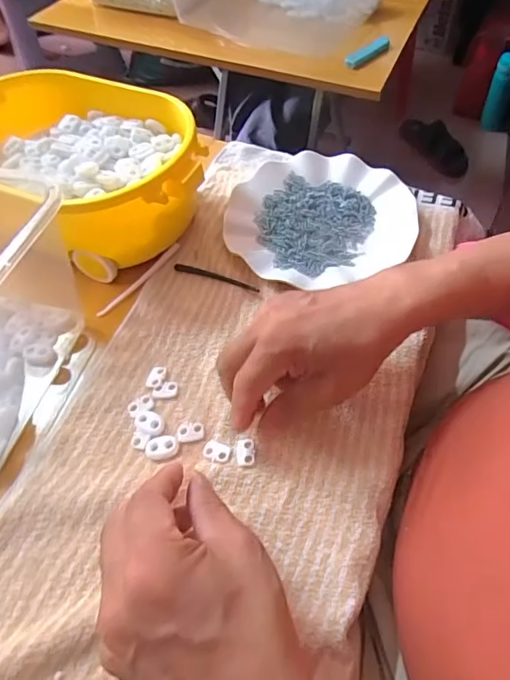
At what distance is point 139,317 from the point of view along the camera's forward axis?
437 millimetres

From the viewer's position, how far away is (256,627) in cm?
24.4

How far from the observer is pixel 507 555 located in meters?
0.245

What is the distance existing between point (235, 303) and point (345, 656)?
0.258 metres

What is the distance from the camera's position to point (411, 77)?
4.756ft

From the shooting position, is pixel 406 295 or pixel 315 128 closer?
pixel 406 295

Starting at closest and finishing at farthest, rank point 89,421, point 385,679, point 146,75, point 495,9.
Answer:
point 385,679, point 89,421, point 495,9, point 146,75

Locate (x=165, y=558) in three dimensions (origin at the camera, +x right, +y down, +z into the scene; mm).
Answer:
(-38, 95, 247)

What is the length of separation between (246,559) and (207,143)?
1.518 feet

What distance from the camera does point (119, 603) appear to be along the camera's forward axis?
246 millimetres

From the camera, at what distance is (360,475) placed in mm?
347

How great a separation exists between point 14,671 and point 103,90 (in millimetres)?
450

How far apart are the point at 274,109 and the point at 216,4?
48.0 cm

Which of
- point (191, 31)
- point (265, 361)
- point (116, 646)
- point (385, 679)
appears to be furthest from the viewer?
point (191, 31)

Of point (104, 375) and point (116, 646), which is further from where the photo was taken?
point (104, 375)

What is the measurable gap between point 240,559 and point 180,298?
23.8 centimetres

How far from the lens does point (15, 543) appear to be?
1.169ft

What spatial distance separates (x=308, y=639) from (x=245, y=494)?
8.9cm

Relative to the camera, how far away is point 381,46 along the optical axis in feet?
2.208

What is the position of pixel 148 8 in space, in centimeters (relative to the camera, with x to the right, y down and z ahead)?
(-17.6, -55.1, 75.2)

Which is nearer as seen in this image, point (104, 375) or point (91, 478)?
point (91, 478)

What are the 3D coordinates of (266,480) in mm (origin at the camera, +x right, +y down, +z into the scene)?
(11, 92, 357)

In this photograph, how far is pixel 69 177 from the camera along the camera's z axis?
437 millimetres
